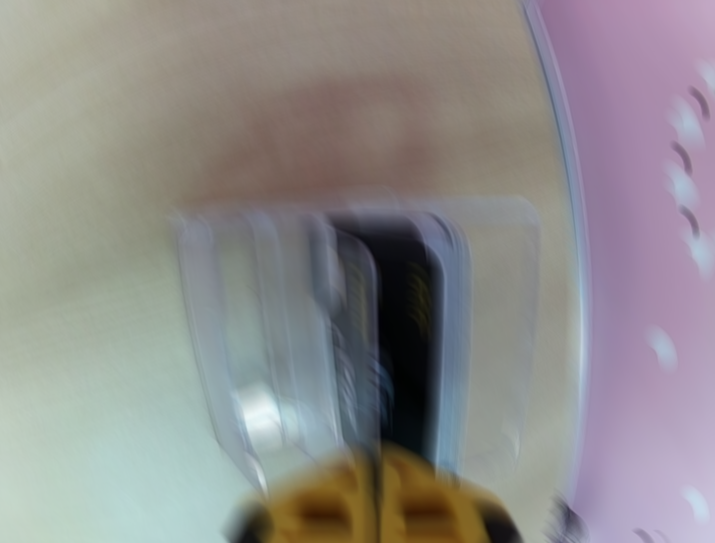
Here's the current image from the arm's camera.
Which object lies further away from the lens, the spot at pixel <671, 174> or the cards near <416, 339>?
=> Comparing the spot at pixel <671, 174> with the cards near <416, 339>, the object at greater depth is the spot at pixel <671, 174>.
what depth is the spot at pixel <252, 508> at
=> The camera's distance to the spot at pixel <252, 508> comes out to 6.2cm.
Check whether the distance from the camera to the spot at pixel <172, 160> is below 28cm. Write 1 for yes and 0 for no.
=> 1
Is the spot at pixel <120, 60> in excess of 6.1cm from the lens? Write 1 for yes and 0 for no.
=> 1
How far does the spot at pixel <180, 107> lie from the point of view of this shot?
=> From where the picture was taken, the spot at pixel <180, 107> is about 12.3cm away.
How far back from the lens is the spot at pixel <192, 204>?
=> Relative to the camera, the spot at pixel <192, 204> sits at a depth of 13.3cm.
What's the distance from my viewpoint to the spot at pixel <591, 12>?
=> The spot at pixel <591, 12> is at a depth of 18.0cm.
